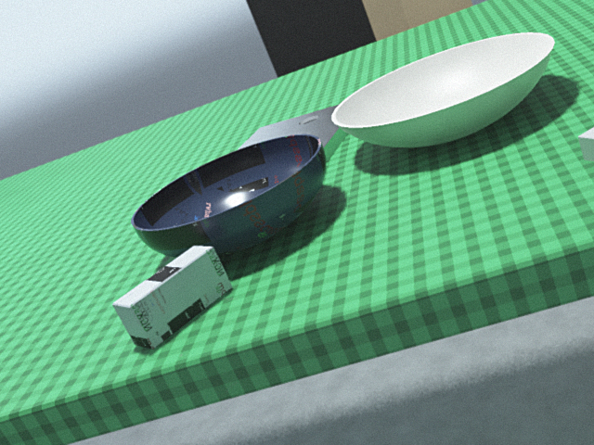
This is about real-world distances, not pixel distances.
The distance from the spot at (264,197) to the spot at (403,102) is 23.1 cm.
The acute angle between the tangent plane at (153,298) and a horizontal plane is 89 deg.
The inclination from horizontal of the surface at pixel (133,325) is 90 deg.
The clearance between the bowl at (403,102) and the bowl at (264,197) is 2.4 cm.
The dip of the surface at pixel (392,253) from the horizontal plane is 0 deg.
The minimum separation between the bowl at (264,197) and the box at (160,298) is 0.7 cm.
